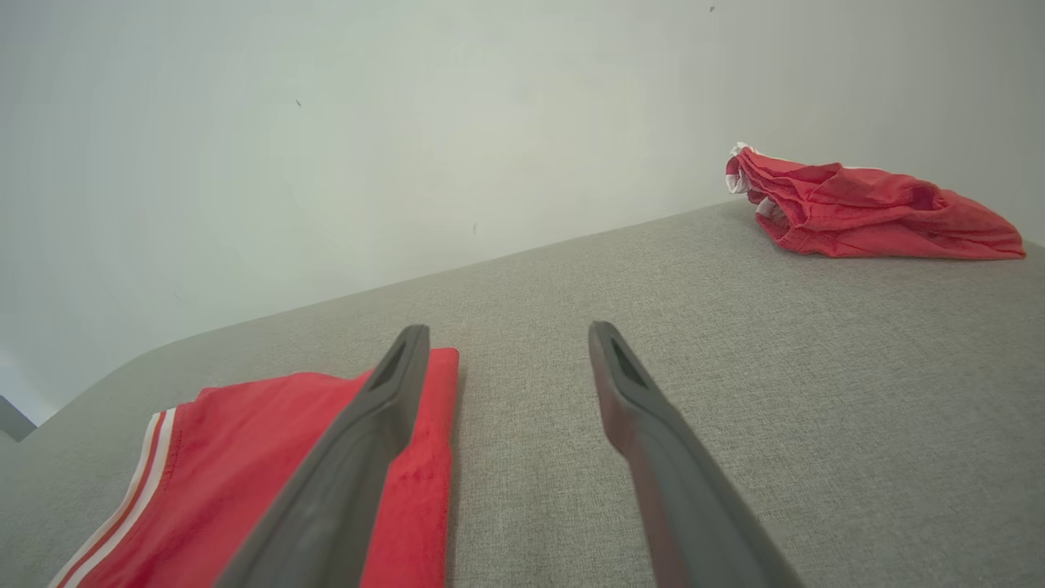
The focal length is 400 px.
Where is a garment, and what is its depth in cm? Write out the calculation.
Location: (836, 211)
Opposite edges: (867, 255), (883, 170)
Size in pixels = √((883 − 867)² + (255 − 170)²) = 86 px
Physical size ≈ 5.9 cm
Distance = focal length × physical size / size in pixels = 400 × 5.9 / 86 = 27.4 cm
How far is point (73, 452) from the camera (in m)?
0.31
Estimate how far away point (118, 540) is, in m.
0.20
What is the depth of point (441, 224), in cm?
65.5
